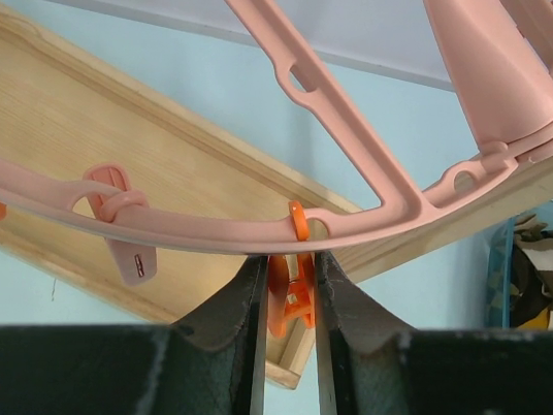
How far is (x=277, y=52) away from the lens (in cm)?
12.7

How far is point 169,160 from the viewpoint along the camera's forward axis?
53.0 cm

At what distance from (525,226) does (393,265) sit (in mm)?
422

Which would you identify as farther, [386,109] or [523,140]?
[386,109]

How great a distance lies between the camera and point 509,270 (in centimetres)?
53.0

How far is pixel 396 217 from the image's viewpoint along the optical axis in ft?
0.45

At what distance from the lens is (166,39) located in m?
0.60

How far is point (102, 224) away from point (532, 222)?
0.67 meters

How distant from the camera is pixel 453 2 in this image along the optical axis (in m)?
0.13

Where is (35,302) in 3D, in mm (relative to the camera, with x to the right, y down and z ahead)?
(-253, 100, 434)

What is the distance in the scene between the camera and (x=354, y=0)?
59.5cm

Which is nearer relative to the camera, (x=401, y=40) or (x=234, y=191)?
(x=234, y=191)

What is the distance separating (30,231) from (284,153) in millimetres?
330

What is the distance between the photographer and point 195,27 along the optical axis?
2.071 ft

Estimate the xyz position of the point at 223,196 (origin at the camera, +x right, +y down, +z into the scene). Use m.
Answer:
(-0.069, -0.014, 0.534)

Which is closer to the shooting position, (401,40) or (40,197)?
(40,197)

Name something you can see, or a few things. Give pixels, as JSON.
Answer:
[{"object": "orange clip", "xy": [292, 302]}, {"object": "hanger", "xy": [377, 215]}]

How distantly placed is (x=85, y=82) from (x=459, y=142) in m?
0.60
